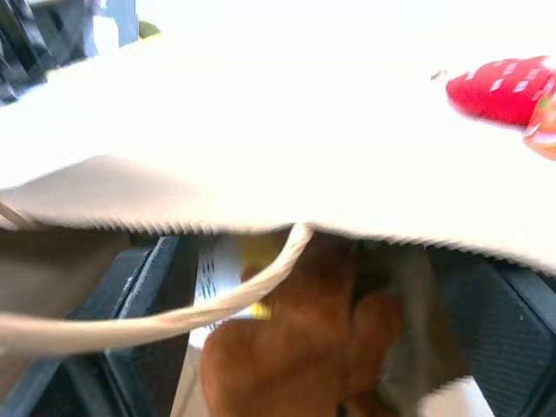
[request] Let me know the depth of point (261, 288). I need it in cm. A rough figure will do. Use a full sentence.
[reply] Looking through the camera, point (261, 288) is about 6 cm away.
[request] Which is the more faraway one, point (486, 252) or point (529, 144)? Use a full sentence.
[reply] Ranking point (486, 252) and point (529, 144) by depth, the farther comes out as point (529, 144).
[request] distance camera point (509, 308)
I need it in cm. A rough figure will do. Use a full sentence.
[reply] From the lens, point (509, 308) is about 6 cm away.
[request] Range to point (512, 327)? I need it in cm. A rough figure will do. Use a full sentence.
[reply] Point (512, 327) is at a depth of 6 cm.
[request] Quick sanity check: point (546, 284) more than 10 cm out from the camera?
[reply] No
